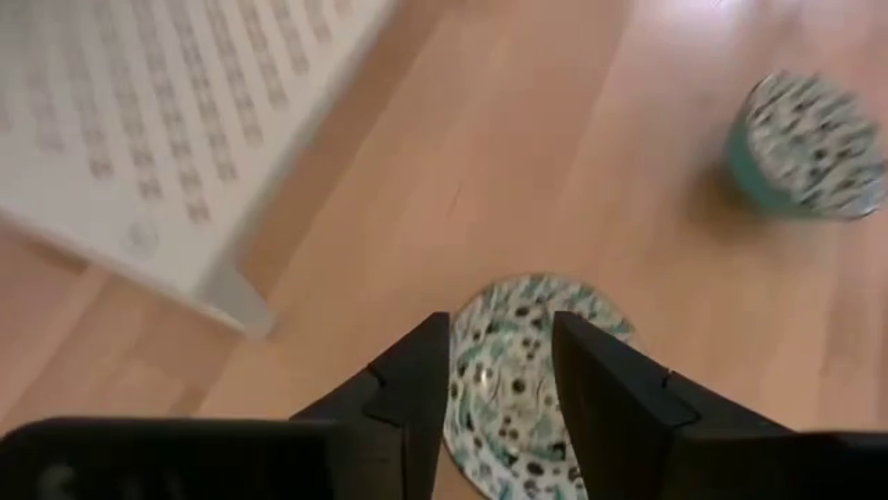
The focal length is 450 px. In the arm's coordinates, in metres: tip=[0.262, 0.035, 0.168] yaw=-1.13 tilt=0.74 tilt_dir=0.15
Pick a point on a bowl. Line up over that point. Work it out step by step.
Bowl: pixel (521, 375)
Where the gripper would land: (395, 383)
Error right in the picture ≈ 0.066 m
Error up in the picture ≈ 0.003 m
Picture right, in the arm's axes = (cos(yaw), sin(yaw)) = (cos(-1.13), sin(-1.13)) = (0.427, -0.904)
Picture up, in the arm's axes = (-sin(yaw), cos(yaw)) = (0.904, 0.427)
Move = error right * picture right + error up * picture up = 0.066 * (0.427, -0.904) + 0.003 * (0.904, 0.427) = (0.031, -0.058) m
Target = tip + move = (0.262, 0.035) + (0.031, -0.058) = (0.293, -0.023) m
Length of the move = sqrt(0.031^2 + (-0.058)^2) = 0.066 m
Lined up before the move (within 0.02 m)? 0.066 >= 0.02, so no
